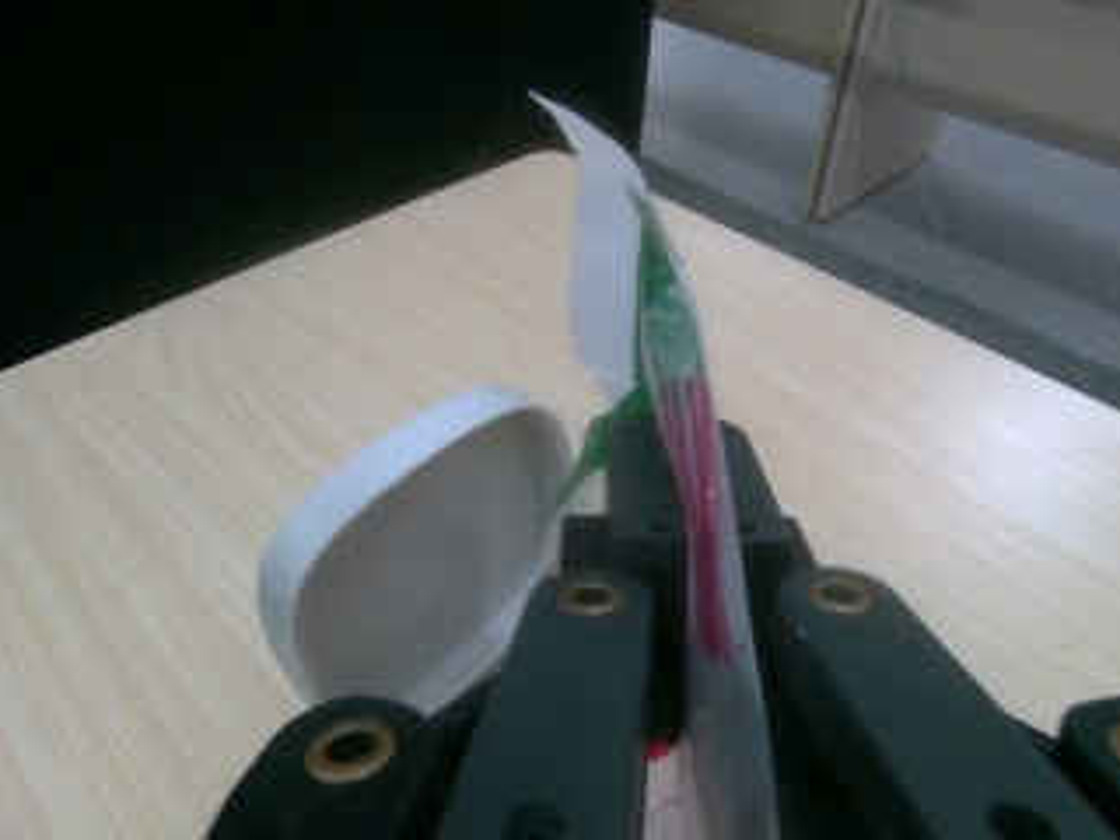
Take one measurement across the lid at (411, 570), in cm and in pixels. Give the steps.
Physical span ≈ 7.4 cm
Edge pixels: (289, 673), (565, 442)
Span in pixels = √((565 - 289)² + (673 - 442)²) = 360 px
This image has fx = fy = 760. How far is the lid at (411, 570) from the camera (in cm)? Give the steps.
Distance from the camera = focal length · physical span / span in pixels = 760 · 7.4 / 360 = 15.6 cm
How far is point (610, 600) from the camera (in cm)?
7.1
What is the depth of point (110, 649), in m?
0.305
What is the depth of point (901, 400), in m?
0.426
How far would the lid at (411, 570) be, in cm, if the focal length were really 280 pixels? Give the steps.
Distance from the camera = focal length · physical span / span in pixels = 280 · 7.4 / 360 = 5.8 cm
